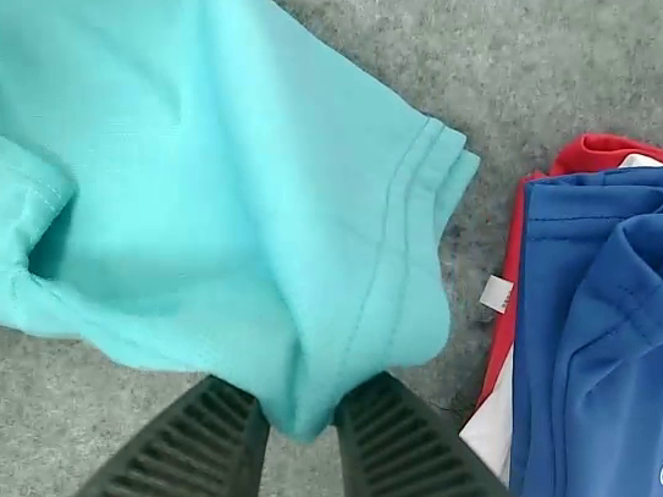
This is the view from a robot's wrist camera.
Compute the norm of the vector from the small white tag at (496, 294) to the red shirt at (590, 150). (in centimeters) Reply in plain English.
Straight-line distance, the small white tag at (496, 294) to the red shirt at (590, 150): 7.4 cm.
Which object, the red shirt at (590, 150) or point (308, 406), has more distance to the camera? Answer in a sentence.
Between the red shirt at (590, 150) and point (308, 406), the greater distance from the camera belongs to the red shirt at (590, 150).
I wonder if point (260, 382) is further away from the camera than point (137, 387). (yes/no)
No.
